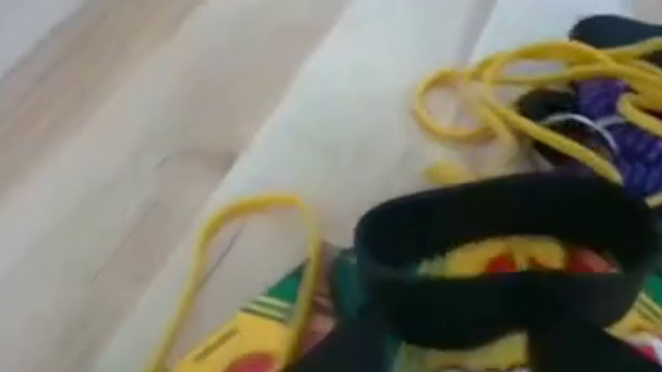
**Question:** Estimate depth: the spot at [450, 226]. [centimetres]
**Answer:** About 12.5 cm from the camera.

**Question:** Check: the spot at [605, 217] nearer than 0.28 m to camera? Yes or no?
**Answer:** Yes.

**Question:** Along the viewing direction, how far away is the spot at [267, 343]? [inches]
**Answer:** Roughly 4.9 in.

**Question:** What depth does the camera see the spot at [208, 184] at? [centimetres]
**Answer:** I'd estimate 16.5 cm.

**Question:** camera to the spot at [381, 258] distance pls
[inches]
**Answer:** That's 4.7 in.

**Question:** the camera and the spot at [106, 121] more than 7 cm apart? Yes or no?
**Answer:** Yes.

